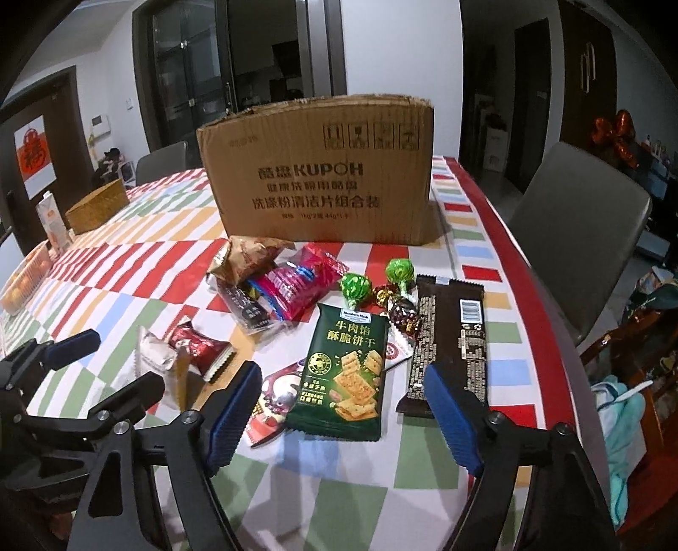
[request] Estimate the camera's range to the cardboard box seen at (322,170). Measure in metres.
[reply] About 0.223 metres
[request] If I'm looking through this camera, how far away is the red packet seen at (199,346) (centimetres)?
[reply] About 16.9 centimetres
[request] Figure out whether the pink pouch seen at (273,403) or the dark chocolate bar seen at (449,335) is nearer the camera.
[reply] The pink pouch
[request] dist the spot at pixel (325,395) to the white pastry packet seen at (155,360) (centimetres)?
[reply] About 12.0 centimetres
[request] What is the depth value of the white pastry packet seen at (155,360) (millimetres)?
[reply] About 142 millimetres
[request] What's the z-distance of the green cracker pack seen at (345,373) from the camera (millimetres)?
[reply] About 148 millimetres
